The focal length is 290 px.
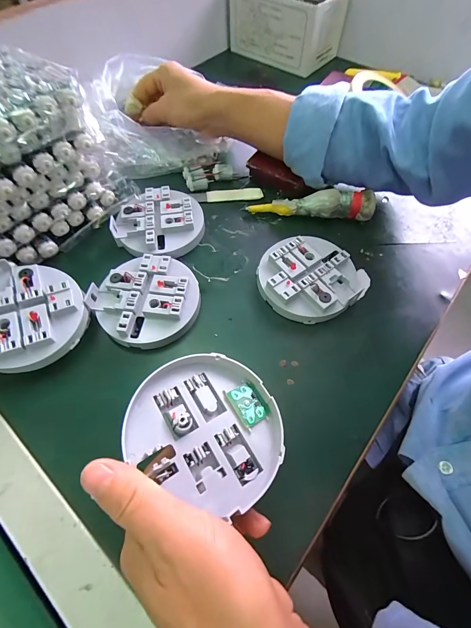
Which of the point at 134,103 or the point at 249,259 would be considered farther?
the point at 134,103

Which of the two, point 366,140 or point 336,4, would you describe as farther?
point 336,4

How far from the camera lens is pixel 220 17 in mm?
619

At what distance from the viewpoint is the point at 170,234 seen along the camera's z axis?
13.40 inches

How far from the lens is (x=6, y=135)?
250mm

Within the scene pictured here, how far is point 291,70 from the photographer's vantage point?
53.9 cm

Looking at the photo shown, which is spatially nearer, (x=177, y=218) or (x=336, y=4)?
(x=177, y=218)

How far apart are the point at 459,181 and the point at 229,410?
0.986 feet

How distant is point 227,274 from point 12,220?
0.230 meters

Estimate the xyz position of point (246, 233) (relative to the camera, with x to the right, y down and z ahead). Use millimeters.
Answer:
(14, -99, 357)

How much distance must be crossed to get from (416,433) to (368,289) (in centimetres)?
15.2

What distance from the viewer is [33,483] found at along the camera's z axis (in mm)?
230

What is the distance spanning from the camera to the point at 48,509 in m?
0.223

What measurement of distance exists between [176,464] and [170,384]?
0.179 ft

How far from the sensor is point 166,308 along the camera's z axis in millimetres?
282

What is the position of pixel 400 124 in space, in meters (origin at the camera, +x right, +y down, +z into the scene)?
(0.171, -0.196, 0.300)

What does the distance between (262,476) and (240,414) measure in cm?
4.2

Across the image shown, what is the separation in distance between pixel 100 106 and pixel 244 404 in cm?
40.4

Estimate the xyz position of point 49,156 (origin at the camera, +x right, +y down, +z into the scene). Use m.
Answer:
(-0.181, -0.154, 0.283)

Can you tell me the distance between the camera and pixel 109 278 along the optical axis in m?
0.300

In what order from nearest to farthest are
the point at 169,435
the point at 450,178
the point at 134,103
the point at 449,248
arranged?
the point at 169,435 < the point at 450,178 < the point at 449,248 < the point at 134,103

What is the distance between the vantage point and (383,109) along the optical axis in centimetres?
30.4

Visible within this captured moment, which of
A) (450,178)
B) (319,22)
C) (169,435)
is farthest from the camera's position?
(319,22)
